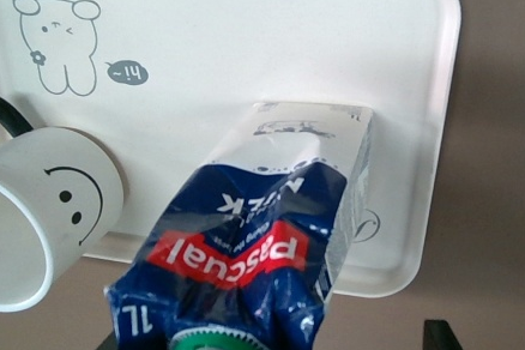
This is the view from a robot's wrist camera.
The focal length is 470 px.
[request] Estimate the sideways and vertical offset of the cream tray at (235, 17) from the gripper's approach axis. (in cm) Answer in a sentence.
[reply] In the tool frame, pointing the fingers straight at the cream tray at (235, 17) calls for a shift of 3.9 centimeters left and 13.2 centimeters up.
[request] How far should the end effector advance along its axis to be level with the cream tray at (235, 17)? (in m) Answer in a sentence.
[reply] The along-axis distance from the fingertips to the cream tray at (235, 17) works out to 0.128 meters.
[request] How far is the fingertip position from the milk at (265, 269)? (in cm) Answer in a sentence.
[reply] Right now, the milk at (265, 269) is 4.9 centimeters from the gripper tips.
